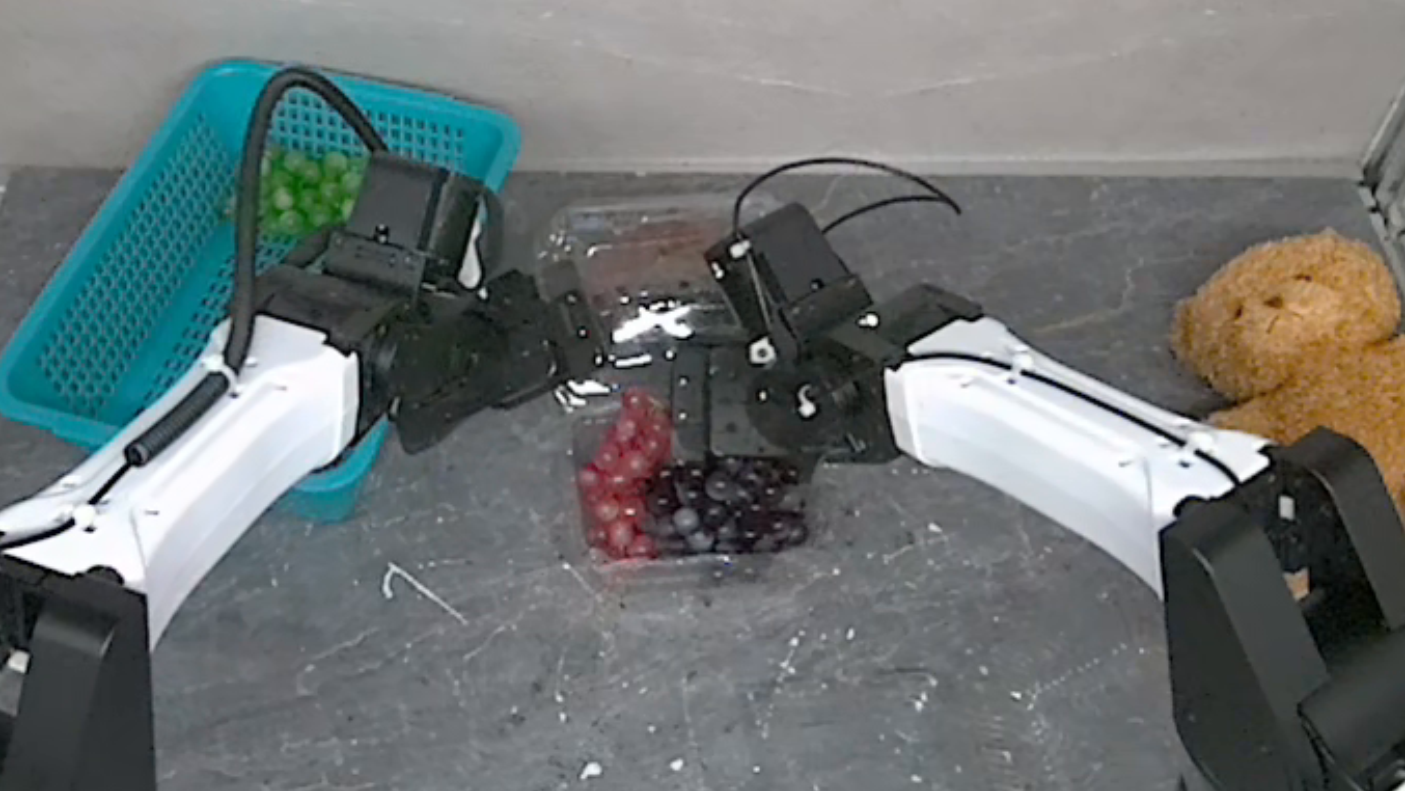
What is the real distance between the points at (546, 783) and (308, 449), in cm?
36.7
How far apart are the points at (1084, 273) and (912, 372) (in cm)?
51.9
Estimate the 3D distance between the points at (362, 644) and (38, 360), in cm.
28.8
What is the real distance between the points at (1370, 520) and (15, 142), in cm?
103.6
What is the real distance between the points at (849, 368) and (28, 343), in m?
0.571
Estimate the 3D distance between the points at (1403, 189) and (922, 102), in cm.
42.0
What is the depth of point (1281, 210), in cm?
122.1
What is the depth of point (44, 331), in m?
1.010
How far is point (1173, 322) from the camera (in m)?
1.118
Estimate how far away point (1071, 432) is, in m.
0.638
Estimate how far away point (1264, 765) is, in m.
0.562
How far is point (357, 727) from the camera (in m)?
0.939
